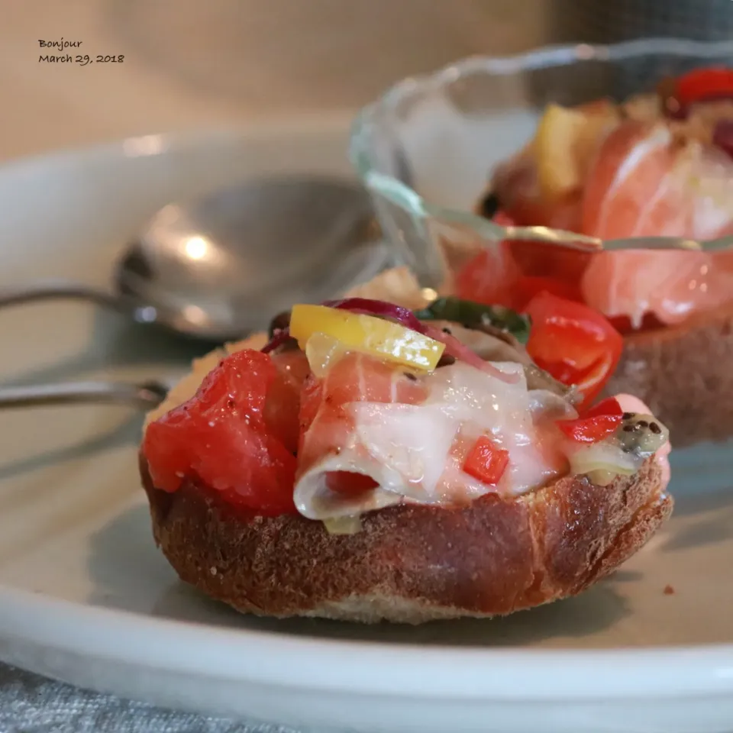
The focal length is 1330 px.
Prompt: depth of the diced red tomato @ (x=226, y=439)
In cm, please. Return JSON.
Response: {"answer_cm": 20.6}

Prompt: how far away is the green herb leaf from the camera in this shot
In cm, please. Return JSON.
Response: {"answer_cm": 23.5}

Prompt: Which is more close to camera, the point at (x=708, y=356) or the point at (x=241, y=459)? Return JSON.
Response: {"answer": "point at (x=241, y=459)"}

